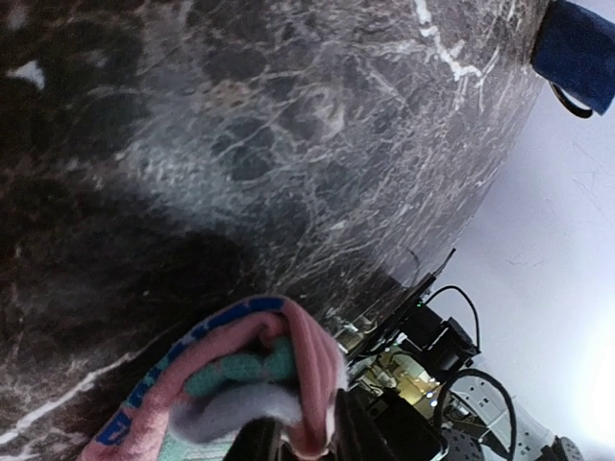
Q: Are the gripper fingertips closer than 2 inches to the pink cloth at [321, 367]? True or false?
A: true
